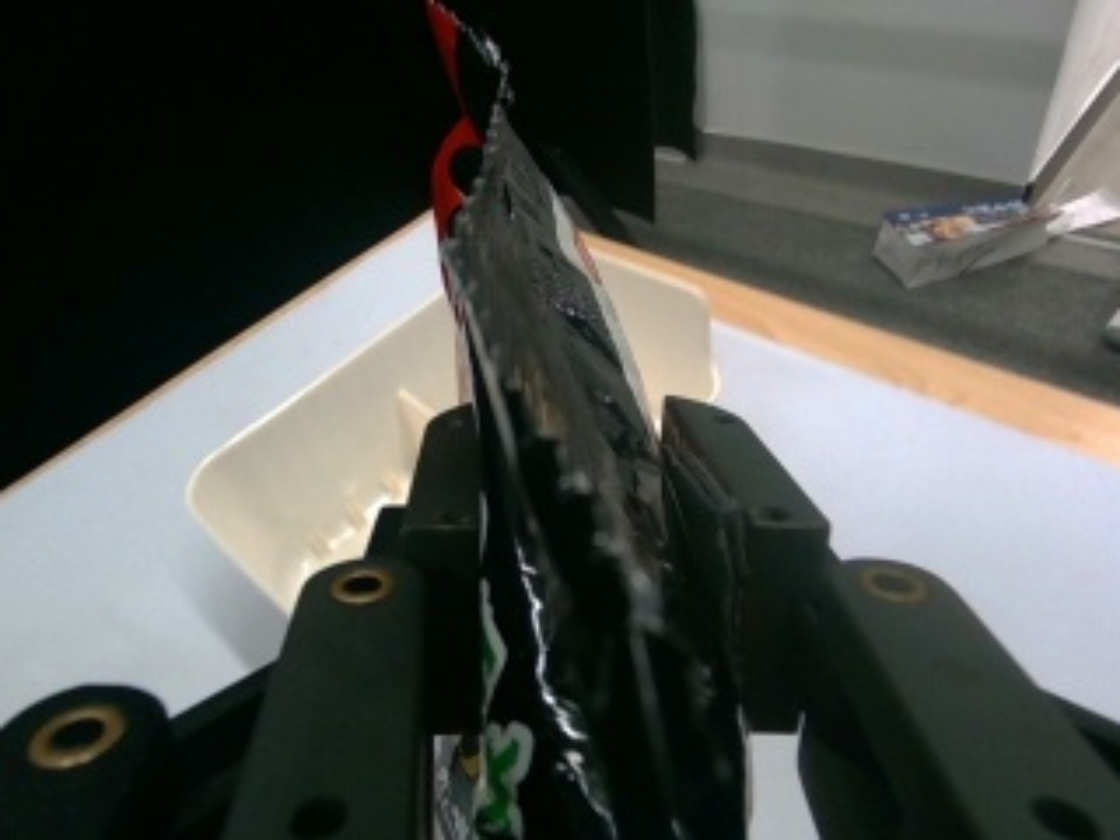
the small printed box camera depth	1.39m.
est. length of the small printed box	0.31m.
